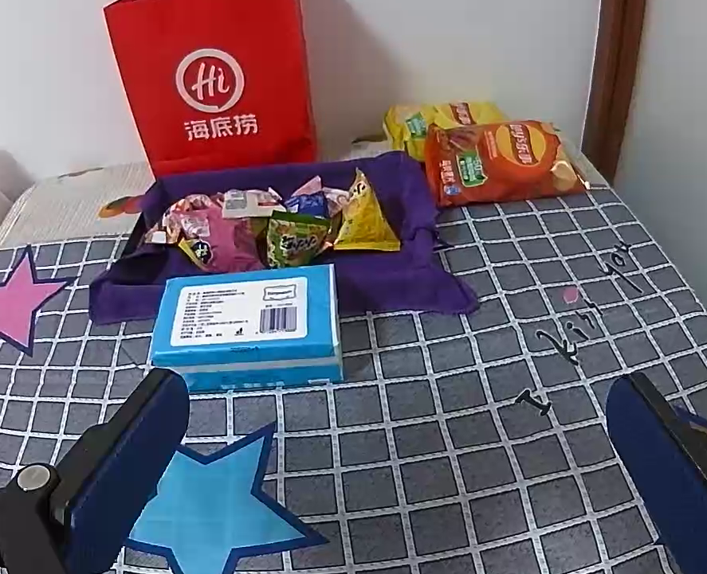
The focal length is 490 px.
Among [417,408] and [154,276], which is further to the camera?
[154,276]

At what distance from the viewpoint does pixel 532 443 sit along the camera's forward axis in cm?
34.2

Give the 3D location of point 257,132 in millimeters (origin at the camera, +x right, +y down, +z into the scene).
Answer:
(-121, -187, 575)

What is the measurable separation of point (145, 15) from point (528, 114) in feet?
1.923

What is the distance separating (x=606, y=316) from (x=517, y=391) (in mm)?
126

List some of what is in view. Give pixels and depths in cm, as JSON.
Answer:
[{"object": "blue box", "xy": [249, 322], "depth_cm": 38.5}, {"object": "orange chip bag", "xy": [495, 162], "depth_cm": 54.1}, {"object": "purple cloth", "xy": [413, 283], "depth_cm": 44.3}, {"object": "yellow bag", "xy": [437, 115], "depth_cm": 61.4}, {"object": "red paper bag", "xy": [221, 73], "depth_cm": 51.2}]

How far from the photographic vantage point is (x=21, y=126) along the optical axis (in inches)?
24.76

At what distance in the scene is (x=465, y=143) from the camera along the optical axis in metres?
0.548

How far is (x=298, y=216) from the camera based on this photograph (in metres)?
0.466

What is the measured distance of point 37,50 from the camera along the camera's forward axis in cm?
55.3

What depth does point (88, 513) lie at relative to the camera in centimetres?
7.0

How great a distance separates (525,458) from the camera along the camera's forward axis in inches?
13.14

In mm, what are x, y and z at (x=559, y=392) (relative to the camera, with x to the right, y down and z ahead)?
(166, 90, 372)

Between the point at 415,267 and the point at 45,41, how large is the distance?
61.7cm

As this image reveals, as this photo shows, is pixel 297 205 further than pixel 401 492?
Yes

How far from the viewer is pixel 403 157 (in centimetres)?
57.2

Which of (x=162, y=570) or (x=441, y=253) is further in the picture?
(x=441, y=253)

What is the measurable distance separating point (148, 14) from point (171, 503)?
484 millimetres
